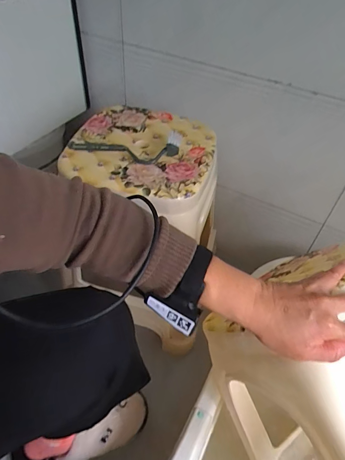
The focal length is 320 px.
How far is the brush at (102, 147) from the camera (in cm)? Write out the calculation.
Edge pixels: (69, 148), (180, 136)
Physical size parallel to the image plane ≈ 20.8 cm
Apparent size = sqrt((180 - 69)^2 + (148 - 136)^2) = 112 px
Distance = focal length * physical size / apparent size = 320 * 20.8 / 112 = 59.4 cm
